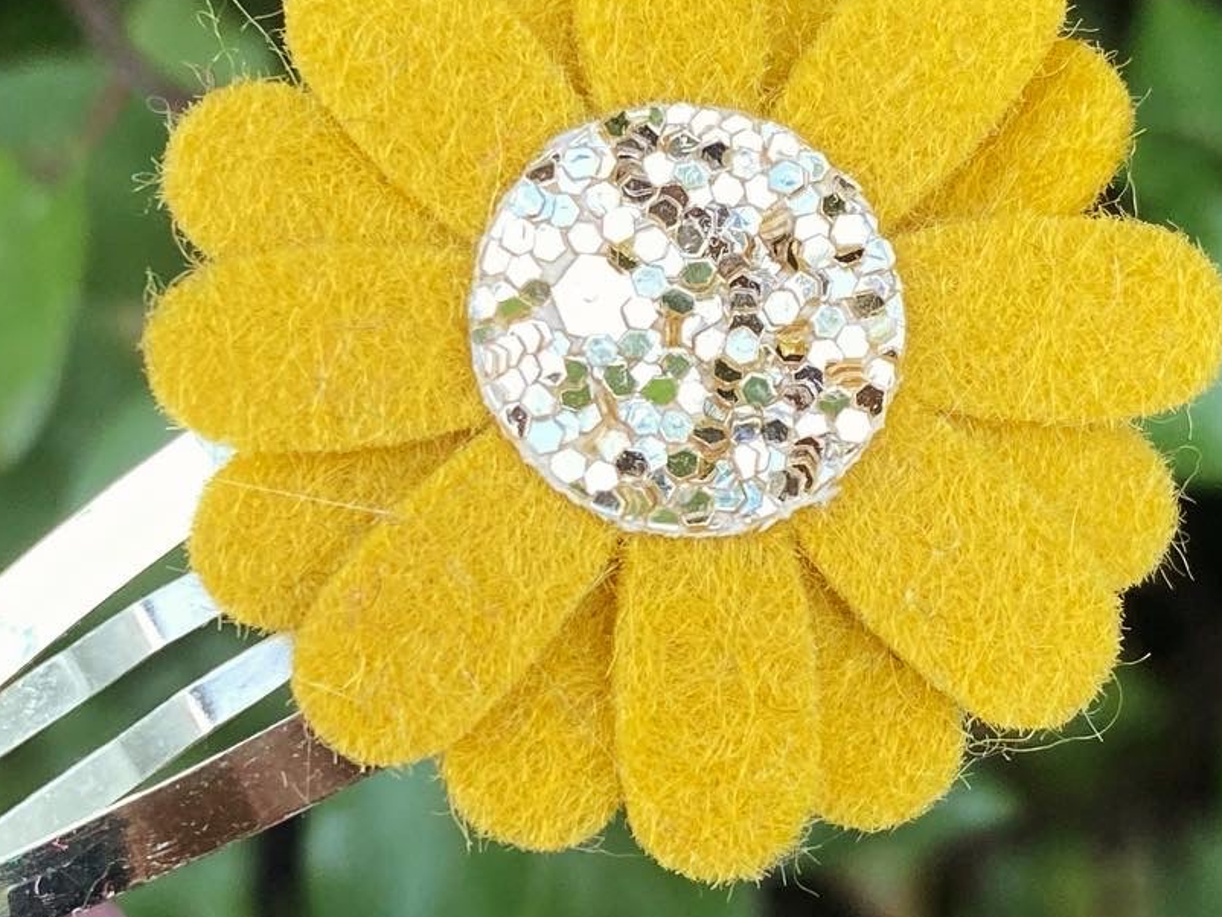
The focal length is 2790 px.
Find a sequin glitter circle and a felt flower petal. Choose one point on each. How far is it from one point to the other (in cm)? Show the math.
Sequin glitter circle: at (687, 322), depth ≈ 11.6 cm
Felt flower petal: at (715, 699), depth ≈ 11.8 cm
Gap in the image plane ≈ 1.6 cm
Depth gap = 11.8 - 11.6 = 0.2 cm
Straight-line distance = √(gap in the image plane² + depth gap²) = √(1.6² + 0.2²) = 1.6 cm
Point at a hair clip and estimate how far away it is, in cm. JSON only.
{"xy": [585, 396], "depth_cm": 11.6}
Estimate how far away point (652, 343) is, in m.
0.116
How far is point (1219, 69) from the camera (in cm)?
17.2
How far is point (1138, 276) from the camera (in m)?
0.118
